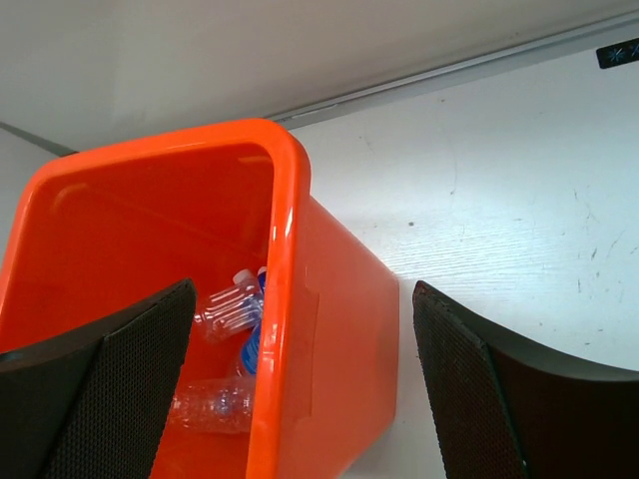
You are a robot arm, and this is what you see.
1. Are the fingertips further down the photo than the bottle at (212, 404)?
No.
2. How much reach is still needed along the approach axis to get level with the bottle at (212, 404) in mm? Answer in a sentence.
Looking down the gripper's axis, the fingertips are behind the bottle at (212, 404) by 68 mm.
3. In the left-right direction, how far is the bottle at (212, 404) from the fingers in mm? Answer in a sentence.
Seen from the wrist camera, the bottle at (212, 404) is offset from the fingertips by 127 mm to the left.
